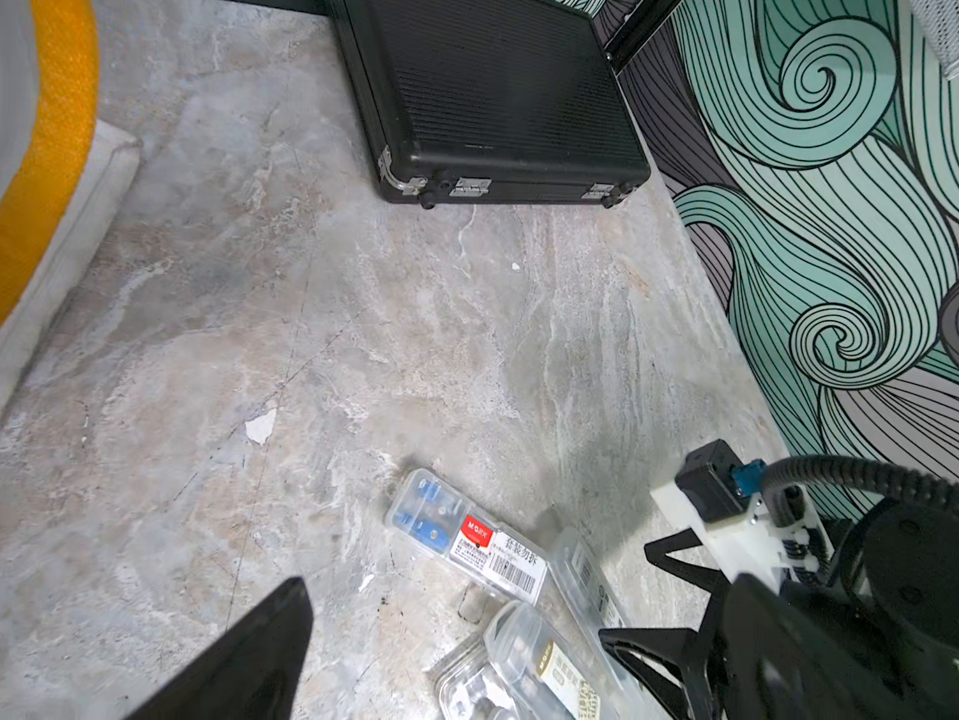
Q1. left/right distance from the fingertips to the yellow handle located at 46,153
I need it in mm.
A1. 186 mm left

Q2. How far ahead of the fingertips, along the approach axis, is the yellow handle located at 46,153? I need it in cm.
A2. ~12.1 cm

